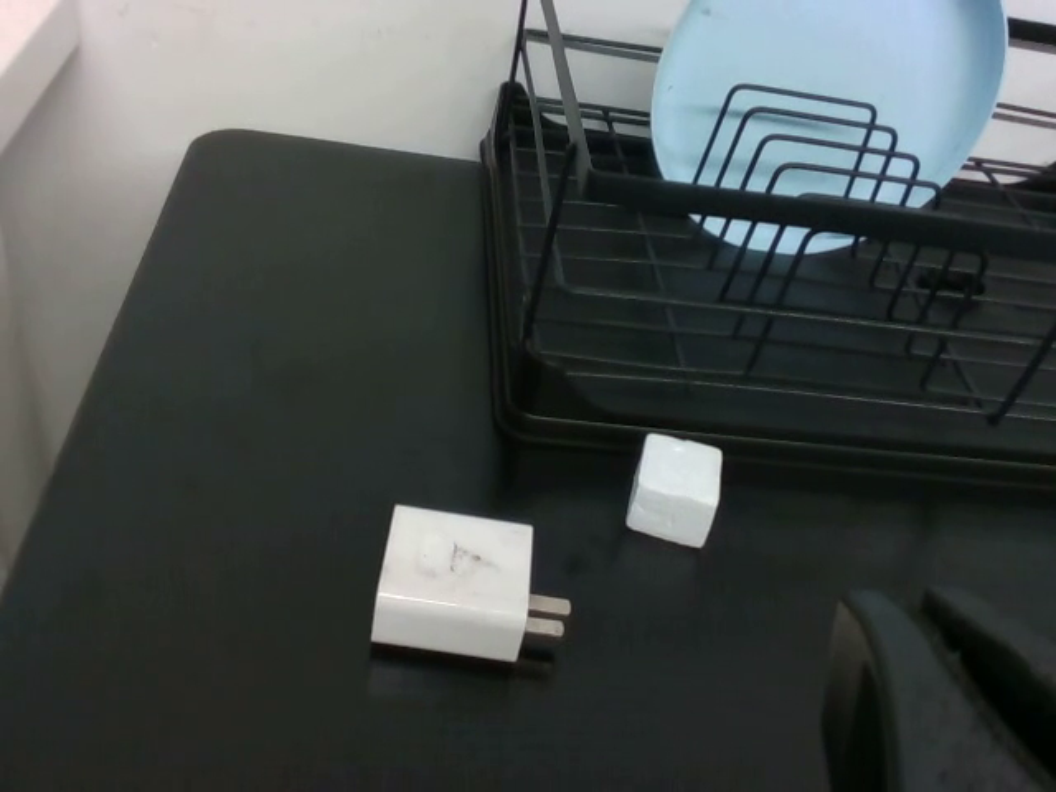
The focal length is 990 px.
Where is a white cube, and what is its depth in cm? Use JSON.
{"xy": [674, 487], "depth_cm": 44.3}
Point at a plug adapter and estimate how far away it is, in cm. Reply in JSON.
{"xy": [456, 583], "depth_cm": 37.3}
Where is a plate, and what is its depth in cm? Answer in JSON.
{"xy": [832, 111], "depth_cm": 63.8}
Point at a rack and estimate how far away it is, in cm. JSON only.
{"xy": [660, 329], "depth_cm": 54.0}
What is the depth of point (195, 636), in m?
0.370
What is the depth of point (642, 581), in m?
0.426
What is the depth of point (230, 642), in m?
0.370
